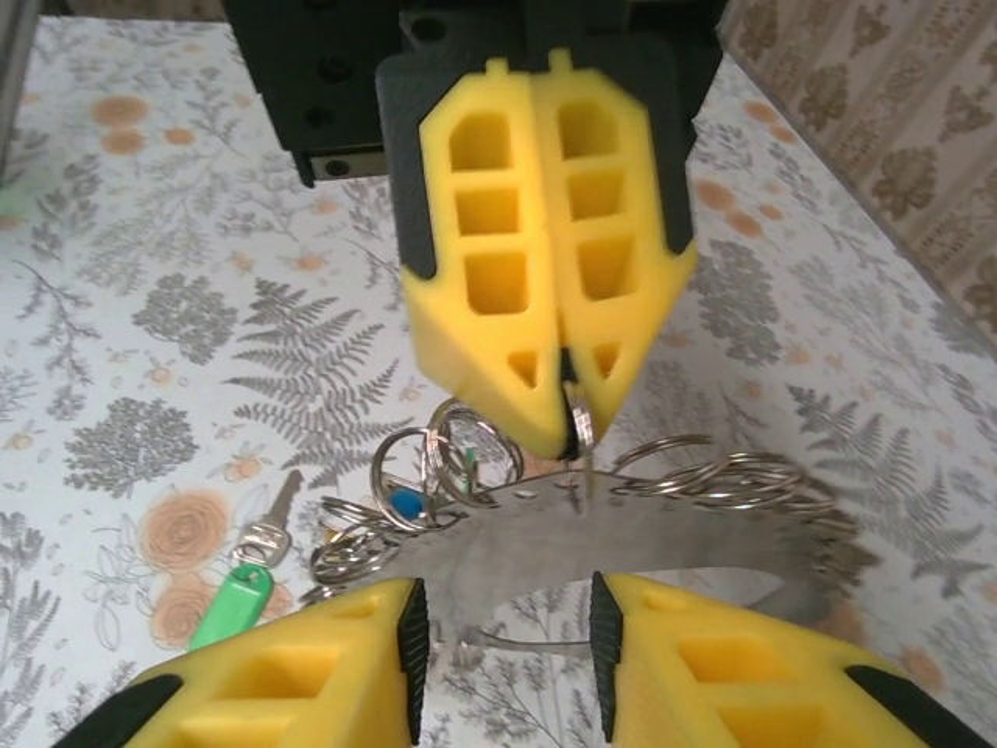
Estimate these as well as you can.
(1) Picture the camera frozen in place: which way must the green tag located at [237, 606] move to reach the horizontal centre of the image? Format: JSON
Solution: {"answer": "right"}
(2) To back off from the plain metal key located at [265, 538], should the gripper slide right or left? Format: JSON
Solution: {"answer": "right"}
(3) Should the gripper move up or down in the image if it needs to get away from the green tag located at [237, 606]? Format: JSON
Solution: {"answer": "up"}
